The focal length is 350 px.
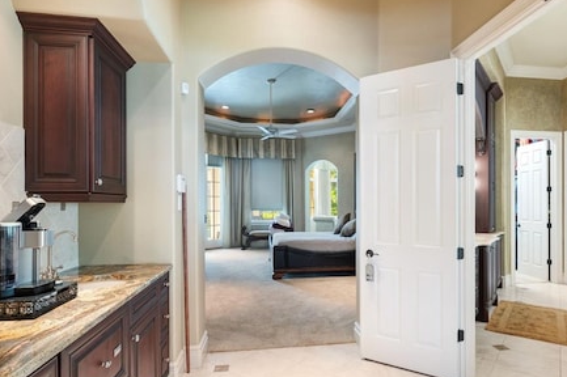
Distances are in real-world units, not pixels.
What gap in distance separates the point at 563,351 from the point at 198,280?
3.26m

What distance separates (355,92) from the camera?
3254 mm

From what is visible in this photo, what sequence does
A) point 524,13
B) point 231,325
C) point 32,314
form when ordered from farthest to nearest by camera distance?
point 231,325 → point 524,13 → point 32,314

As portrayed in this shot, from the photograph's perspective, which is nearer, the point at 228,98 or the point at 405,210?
the point at 405,210

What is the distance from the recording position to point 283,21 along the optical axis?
3013mm

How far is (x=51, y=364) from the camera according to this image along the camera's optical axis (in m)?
1.24

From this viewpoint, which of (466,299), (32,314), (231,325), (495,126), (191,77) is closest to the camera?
(32,314)

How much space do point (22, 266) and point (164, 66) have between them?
5.42 feet

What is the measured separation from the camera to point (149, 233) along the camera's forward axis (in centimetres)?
266

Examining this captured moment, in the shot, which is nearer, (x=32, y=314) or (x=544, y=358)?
(x=32, y=314)

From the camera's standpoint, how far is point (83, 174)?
6.99 ft

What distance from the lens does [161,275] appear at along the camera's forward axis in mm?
2373

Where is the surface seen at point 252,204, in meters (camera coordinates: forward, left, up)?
(10.04, 0.83, -0.46)

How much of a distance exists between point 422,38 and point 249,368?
303 cm

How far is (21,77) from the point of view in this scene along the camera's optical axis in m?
2.09

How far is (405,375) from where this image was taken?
8.71 feet

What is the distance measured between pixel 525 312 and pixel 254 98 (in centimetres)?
596

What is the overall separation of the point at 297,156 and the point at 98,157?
7.92 metres

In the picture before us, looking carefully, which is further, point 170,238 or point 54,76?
point 170,238

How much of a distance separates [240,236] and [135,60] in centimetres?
740

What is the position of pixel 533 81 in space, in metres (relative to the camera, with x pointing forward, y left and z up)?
(5.26, -3.96, 1.69)

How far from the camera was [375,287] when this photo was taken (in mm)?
2872

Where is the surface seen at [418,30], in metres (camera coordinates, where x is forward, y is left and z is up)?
(2.86, -1.13, 1.31)
